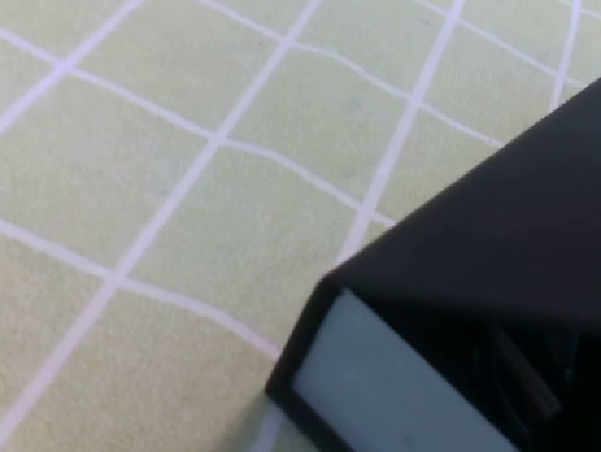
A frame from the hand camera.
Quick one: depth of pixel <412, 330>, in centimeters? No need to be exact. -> That's 12 centimeters.
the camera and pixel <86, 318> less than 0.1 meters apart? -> No.
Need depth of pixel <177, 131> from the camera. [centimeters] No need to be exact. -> 18 centimeters.
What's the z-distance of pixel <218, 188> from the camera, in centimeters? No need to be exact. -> Its depth is about 18 centimeters.
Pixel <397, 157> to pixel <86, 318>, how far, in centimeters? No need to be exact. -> 9 centimeters or so.
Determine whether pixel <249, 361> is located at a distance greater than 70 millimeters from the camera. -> Yes.
